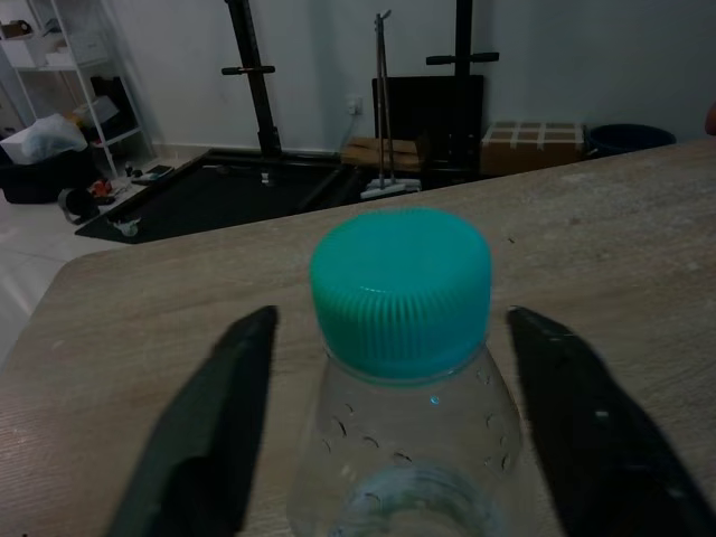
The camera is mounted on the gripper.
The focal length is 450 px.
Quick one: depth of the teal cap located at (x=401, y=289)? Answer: 2.7in
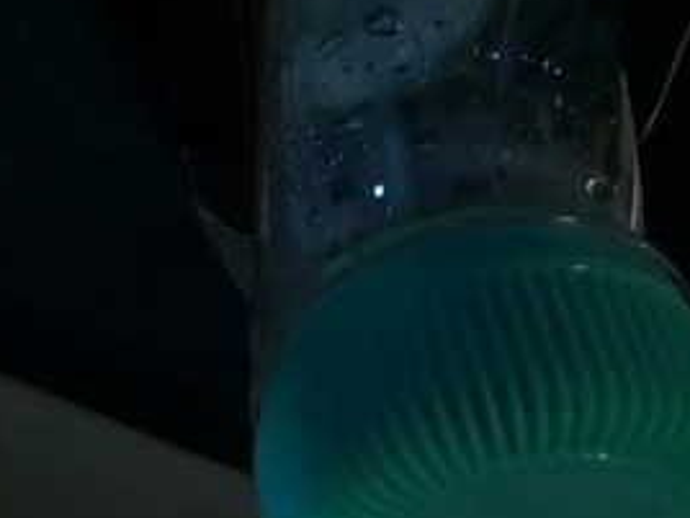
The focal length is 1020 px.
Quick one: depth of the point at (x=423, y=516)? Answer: 2.6in
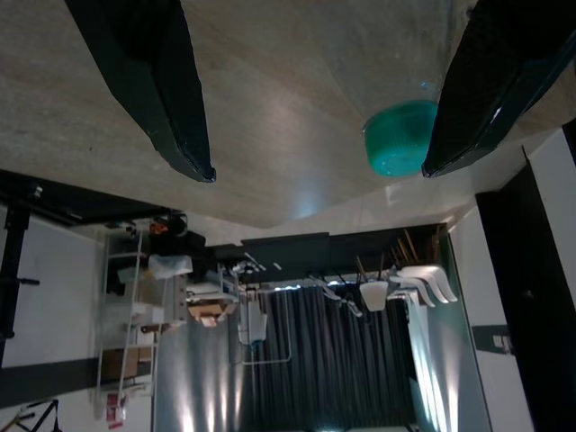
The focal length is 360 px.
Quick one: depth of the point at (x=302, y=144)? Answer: 20.8in
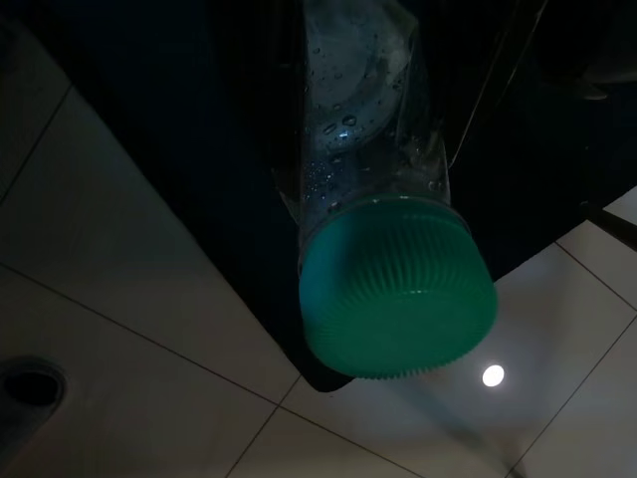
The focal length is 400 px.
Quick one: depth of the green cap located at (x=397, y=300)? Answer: 2.5in
